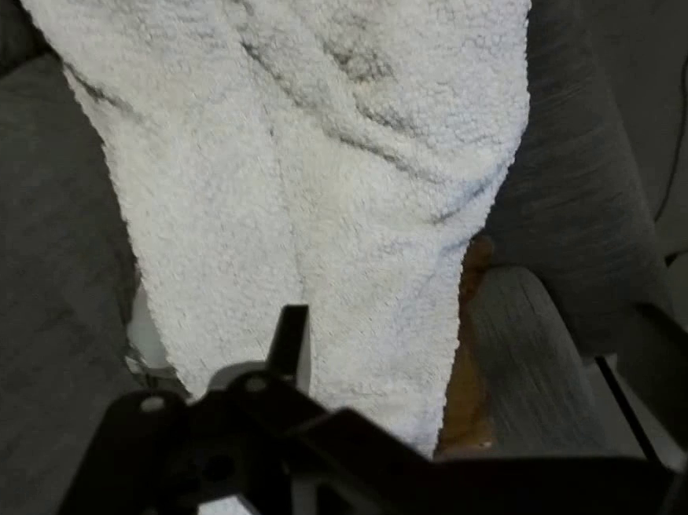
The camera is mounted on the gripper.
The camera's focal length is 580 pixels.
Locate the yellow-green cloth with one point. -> The camera can't see the yellow-green cloth from here.
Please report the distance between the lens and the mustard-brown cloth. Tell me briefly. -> I'd say 73.5 cm.
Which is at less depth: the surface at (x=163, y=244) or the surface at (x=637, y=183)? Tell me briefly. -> The closer one is the surface at (x=163, y=244).
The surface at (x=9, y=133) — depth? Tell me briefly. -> Depth: 66.4 cm.
